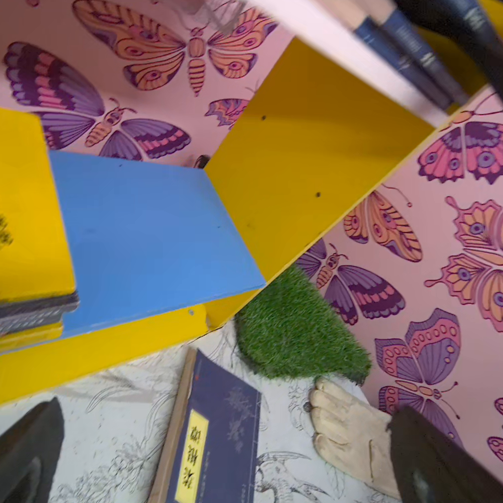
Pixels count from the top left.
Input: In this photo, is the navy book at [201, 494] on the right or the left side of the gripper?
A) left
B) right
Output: A
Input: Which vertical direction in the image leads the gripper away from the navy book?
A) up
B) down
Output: A
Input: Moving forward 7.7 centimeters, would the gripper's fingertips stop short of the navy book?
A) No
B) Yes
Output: B
